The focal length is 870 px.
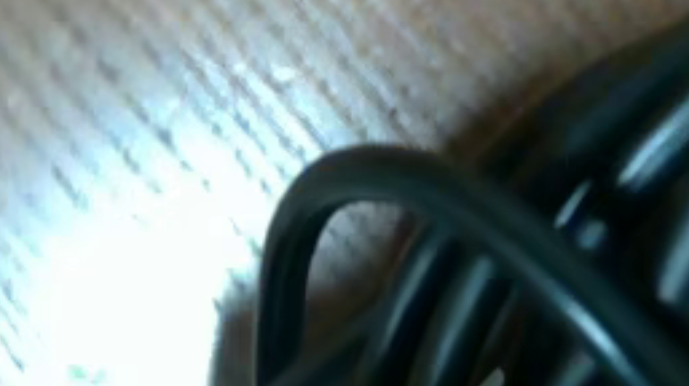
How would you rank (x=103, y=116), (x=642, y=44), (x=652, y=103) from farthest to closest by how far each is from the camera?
1. (x=103, y=116)
2. (x=642, y=44)
3. (x=652, y=103)

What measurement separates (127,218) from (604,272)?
6.8cm

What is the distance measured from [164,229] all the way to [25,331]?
25 mm

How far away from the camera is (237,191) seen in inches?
4.28

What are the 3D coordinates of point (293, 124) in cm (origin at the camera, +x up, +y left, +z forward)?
(0.8, 0.6, 10.6)

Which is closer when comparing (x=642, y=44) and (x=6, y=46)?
(x=642, y=44)

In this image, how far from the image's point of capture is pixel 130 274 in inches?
4.50

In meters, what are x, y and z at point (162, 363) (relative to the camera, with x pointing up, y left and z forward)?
(-0.022, 0.023, 0.115)

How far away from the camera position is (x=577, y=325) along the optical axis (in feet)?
0.21

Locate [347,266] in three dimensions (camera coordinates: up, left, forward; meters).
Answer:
(-0.009, -0.001, 0.106)

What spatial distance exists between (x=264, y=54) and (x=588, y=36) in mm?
38

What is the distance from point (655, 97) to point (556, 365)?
0.93 inches

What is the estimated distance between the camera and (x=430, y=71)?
100mm

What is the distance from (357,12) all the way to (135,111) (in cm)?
3.1

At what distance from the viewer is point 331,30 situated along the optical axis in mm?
103

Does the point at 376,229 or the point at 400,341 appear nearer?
the point at 400,341

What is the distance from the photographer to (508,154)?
81mm

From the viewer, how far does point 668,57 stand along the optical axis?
0.231 feet

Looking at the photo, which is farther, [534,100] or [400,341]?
[534,100]

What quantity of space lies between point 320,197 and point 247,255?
0.03 meters

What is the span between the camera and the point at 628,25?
0.308 ft

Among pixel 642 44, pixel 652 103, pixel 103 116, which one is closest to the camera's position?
pixel 652 103

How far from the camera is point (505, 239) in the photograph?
6.5 cm
